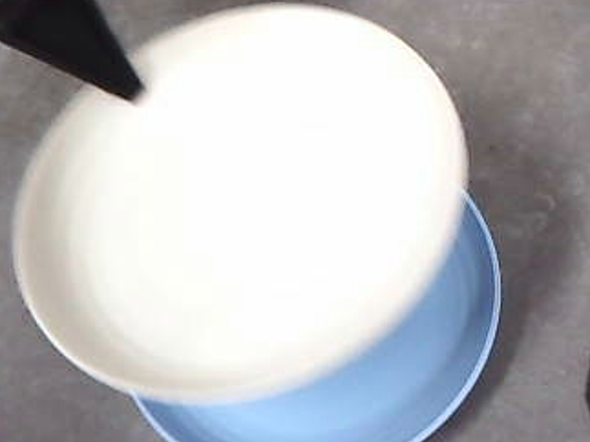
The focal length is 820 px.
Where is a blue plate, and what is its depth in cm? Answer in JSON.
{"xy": [419, 380], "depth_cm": 40.4}
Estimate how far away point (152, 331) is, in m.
0.351
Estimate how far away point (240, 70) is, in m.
0.395
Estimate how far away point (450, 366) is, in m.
0.399
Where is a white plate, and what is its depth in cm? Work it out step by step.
Location: (243, 201)
Opposite edges: (47, 335), (436, 76)
Span in pixels = √((436 - 47)² + (335 - 76)²) = 467 px
Actual span ≈ 19.5 cm
Depth = focal length × actual span / span in pixels = 820 × 19.5 / 467 = 34.2 cm
